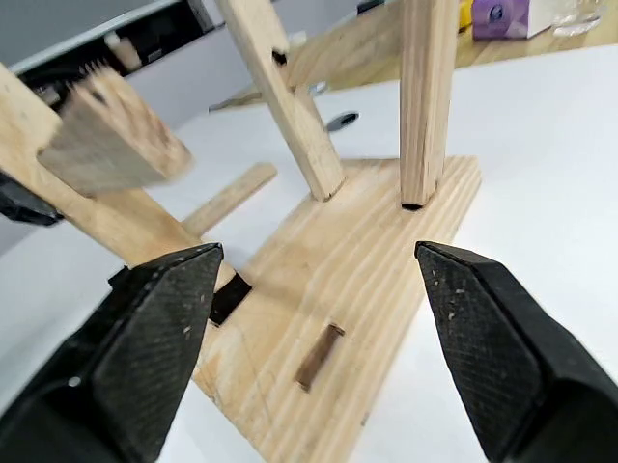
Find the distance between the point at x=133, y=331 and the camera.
~5.7 cm.
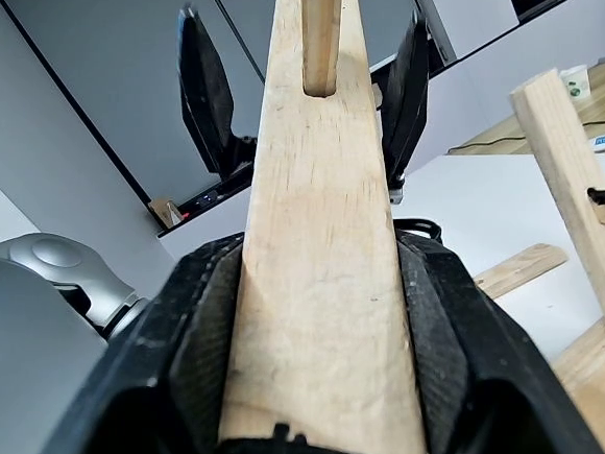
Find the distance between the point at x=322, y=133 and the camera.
~10.8 cm.
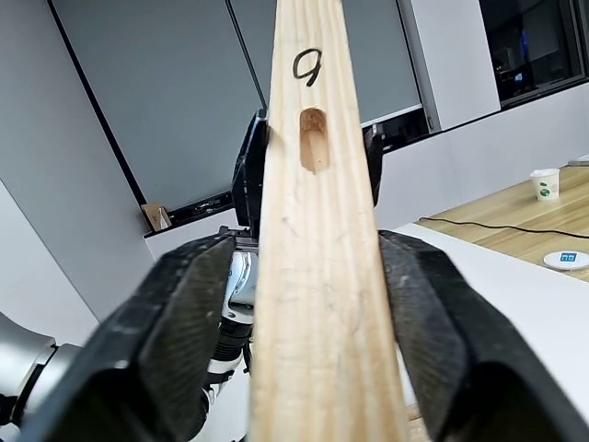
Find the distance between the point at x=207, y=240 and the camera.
~9.0 cm.
